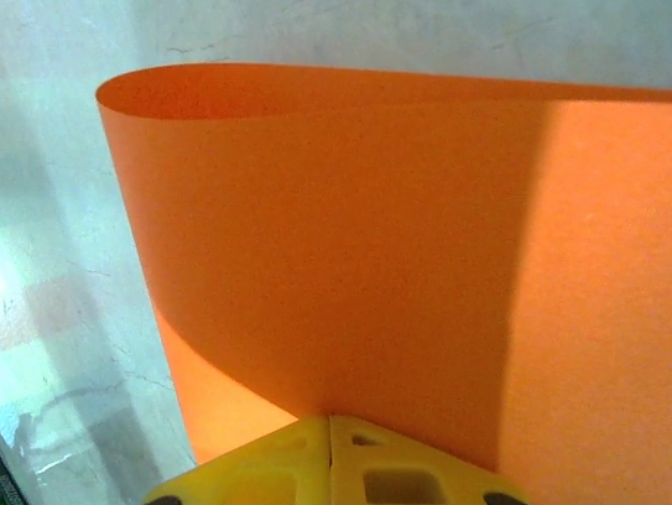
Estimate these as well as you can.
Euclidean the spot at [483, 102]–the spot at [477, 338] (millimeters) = 29
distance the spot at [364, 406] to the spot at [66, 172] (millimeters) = 122
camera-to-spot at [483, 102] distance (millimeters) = 52
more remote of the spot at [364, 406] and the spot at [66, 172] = spot at [66, 172]
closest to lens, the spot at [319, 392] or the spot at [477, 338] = spot at [477, 338]
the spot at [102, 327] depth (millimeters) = 159
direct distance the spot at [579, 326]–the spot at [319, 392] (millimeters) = 46
